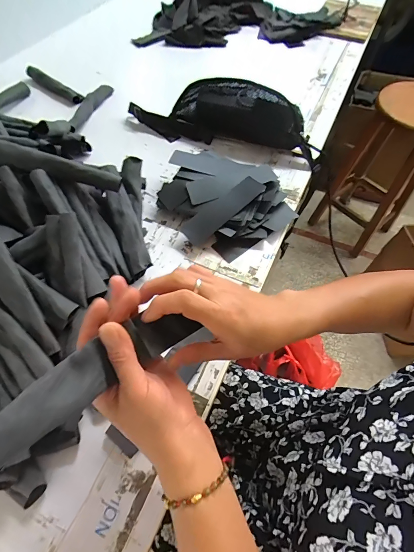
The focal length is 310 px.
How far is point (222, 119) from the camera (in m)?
0.568
